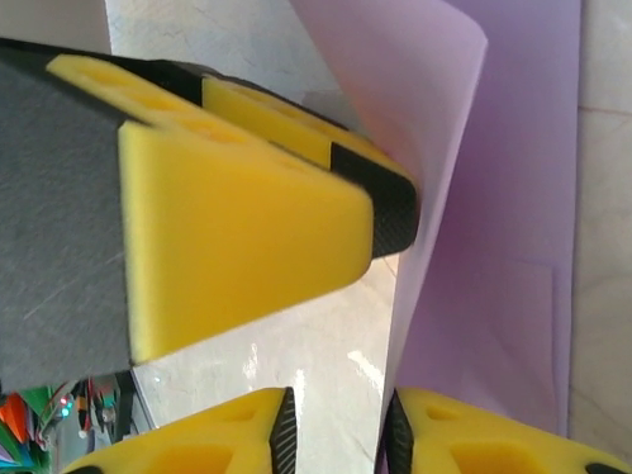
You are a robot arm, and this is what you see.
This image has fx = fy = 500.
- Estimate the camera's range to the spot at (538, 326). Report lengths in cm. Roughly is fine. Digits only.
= 9
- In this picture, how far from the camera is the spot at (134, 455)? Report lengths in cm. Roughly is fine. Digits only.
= 7
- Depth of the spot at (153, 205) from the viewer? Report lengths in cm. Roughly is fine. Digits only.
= 7
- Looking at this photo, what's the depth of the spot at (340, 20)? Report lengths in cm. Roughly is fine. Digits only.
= 14
